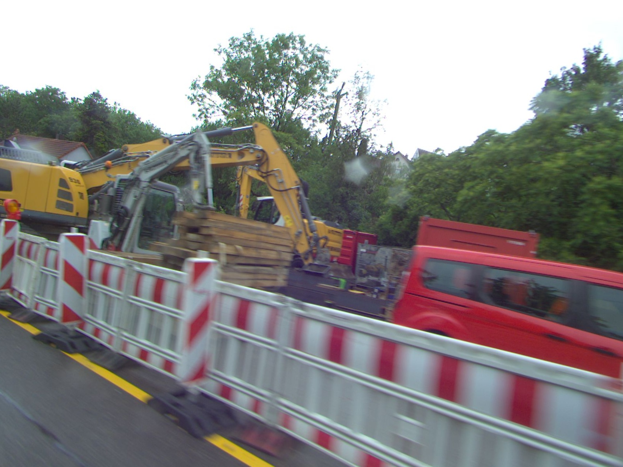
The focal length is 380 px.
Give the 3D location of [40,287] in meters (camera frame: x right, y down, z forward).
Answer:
(-3.73, 0.71, 5.33)

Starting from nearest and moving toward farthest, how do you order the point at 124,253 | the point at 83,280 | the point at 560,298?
the point at 560,298 → the point at 83,280 → the point at 124,253

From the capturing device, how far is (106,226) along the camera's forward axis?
26.9 feet

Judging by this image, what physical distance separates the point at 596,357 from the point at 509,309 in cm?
147

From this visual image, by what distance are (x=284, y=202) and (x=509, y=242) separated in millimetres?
6327

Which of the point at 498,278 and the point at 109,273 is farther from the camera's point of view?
the point at 498,278

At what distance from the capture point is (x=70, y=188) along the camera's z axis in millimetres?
10849

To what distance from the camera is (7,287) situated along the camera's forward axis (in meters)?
5.82

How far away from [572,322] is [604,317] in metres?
0.31

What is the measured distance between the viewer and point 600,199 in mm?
8616

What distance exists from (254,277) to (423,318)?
2567 millimetres

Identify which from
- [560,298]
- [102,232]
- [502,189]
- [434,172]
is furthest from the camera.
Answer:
[434,172]

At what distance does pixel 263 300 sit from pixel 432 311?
2.59 m

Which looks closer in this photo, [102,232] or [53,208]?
[102,232]

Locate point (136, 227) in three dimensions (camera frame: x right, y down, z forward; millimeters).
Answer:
(-3476, -108, 7706)

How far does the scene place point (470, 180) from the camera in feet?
54.9

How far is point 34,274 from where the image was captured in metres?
5.43

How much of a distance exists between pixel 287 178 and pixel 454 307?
783 centimetres

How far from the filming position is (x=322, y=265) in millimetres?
11528

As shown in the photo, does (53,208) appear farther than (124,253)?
Yes

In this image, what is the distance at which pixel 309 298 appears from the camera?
721cm

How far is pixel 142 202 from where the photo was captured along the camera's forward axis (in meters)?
7.70

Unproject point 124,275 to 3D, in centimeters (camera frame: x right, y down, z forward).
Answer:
(-207, 45, 427)
